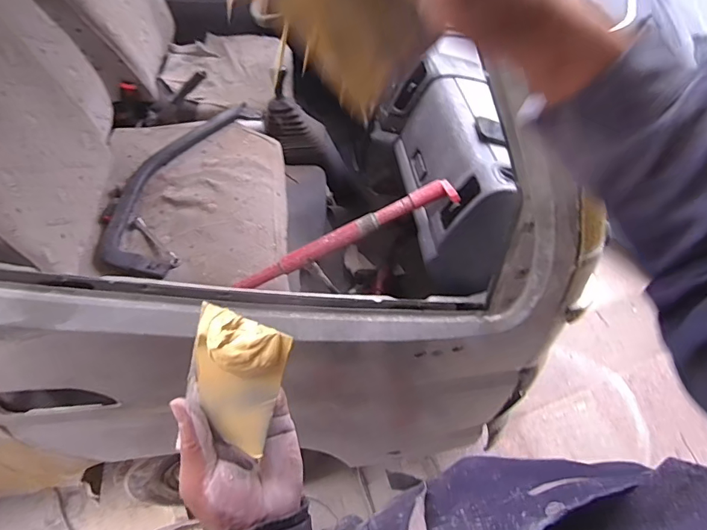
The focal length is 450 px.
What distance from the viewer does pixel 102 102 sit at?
122.9cm

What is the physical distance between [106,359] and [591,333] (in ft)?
6.62

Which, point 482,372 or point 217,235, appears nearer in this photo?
point 217,235

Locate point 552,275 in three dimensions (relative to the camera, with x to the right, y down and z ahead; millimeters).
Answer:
(360, 19, 821)

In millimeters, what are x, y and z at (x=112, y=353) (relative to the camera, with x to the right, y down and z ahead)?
(-420, 155, 789)

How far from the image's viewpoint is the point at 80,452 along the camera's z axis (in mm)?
1118

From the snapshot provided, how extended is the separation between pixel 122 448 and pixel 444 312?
3.004 ft

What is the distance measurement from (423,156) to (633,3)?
186.0 cm

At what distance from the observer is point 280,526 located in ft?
1.23

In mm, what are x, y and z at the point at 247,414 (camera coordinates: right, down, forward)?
(-84, 118, 357)

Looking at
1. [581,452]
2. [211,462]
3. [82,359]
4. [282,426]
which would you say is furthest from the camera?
[581,452]

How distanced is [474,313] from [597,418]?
1522 millimetres

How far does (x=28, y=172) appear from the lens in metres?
0.90

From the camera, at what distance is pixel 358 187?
1747 millimetres

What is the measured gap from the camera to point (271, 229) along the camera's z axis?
113.3 centimetres

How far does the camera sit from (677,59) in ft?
6.72

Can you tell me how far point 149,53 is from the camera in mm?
1554

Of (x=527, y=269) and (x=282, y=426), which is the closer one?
(x=282, y=426)

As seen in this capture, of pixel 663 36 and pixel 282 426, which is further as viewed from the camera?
pixel 663 36

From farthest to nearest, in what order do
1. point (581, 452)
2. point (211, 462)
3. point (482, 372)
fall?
point (581, 452), point (482, 372), point (211, 462)

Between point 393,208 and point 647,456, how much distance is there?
1.83 m

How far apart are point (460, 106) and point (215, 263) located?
2.155 feet

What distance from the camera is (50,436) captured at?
1.04 m
